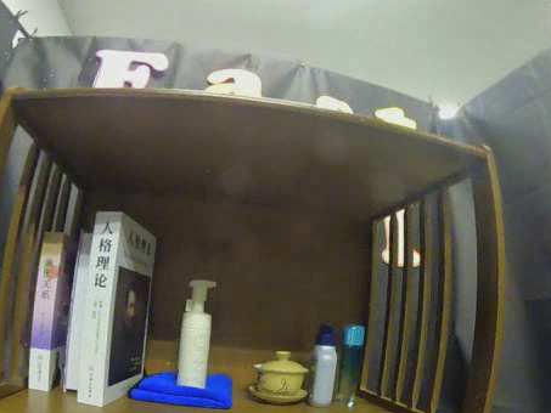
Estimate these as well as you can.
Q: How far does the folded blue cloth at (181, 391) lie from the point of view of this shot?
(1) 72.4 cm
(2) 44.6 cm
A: 2
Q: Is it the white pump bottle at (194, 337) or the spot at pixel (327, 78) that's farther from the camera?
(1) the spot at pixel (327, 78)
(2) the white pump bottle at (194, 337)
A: 1
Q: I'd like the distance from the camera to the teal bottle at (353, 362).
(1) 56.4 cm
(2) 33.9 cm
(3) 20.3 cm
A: 1
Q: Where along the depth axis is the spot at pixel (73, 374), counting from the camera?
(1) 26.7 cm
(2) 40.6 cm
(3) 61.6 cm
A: 2
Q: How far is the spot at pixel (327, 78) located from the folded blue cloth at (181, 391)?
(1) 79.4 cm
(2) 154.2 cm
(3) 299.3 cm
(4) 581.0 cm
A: 2
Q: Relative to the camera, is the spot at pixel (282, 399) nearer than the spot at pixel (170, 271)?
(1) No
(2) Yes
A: 2
